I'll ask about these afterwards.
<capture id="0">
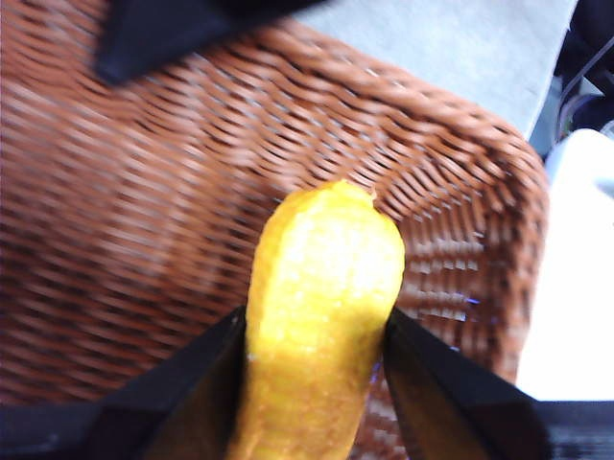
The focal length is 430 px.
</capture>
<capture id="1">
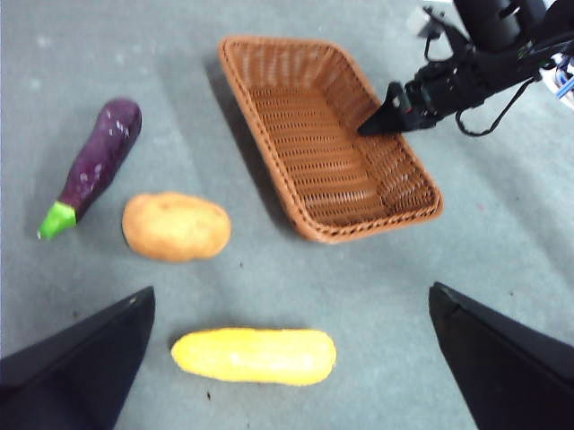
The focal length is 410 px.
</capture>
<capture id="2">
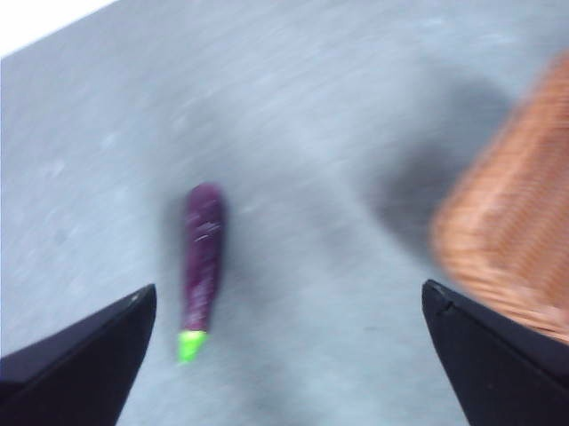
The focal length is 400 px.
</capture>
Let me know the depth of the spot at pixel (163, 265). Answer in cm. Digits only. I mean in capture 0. 19.6
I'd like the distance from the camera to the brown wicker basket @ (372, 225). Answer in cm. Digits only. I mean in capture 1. 40.8
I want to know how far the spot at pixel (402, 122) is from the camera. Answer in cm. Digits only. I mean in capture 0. 18.8
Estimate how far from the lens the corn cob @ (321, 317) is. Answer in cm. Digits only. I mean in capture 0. 11.7
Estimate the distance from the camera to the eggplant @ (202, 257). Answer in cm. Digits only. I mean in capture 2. 38.2
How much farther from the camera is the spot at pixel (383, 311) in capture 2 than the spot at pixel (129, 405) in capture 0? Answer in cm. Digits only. 30.7
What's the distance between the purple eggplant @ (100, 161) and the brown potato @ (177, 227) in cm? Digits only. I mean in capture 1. 10.2
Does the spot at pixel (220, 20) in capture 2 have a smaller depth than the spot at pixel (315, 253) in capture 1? No
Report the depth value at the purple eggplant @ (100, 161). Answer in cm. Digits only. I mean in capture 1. 37.0
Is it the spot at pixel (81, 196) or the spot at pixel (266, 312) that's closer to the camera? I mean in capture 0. spot at pixel (266, 312)
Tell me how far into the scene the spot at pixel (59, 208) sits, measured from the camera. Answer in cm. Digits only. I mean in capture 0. 19.1
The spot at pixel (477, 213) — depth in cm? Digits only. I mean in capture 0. 20.3
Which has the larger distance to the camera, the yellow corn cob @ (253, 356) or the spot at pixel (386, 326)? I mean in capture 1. spot at pixel (386, 326)
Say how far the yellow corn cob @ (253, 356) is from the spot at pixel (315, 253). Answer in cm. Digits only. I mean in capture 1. 15.3
